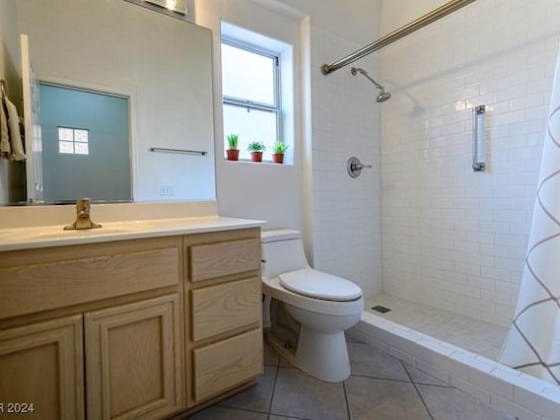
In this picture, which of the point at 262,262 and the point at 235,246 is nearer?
the point at 235,246

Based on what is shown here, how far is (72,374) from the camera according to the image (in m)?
1.03

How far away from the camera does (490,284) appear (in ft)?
6.85

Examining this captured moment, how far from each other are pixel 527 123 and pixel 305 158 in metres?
1.43

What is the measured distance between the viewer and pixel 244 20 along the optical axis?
2026mm

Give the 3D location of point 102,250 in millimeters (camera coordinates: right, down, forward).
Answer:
(-595, 137, 1073)

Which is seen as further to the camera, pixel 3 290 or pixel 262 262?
pixel 262 262

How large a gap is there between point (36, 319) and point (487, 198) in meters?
2.47

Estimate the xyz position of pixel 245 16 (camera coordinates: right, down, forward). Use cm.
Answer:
(-22, -125, 203)

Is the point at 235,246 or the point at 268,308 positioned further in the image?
the point at 268,308

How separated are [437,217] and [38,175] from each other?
8.24 feet

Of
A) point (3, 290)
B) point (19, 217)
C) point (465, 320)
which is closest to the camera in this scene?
point (3, 290)

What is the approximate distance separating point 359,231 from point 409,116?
1029 millimetres

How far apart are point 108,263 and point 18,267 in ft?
0.76

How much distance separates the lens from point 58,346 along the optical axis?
3.31 ft

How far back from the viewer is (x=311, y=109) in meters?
2.26

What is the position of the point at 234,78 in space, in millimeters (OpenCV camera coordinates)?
(-317, -923, 2200)

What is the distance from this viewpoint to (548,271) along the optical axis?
53.6 inches

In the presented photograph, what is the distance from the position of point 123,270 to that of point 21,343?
32 centimetres

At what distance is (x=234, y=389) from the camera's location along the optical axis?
1.46 meters

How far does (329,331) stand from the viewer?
61.9 inches

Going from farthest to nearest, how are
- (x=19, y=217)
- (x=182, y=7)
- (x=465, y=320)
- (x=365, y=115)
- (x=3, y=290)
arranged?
(x=365, y=115) > (x=465, y=320) > (x=182, y=7) > (x=19, y=217) > (x=3, y=290)

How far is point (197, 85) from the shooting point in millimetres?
1871
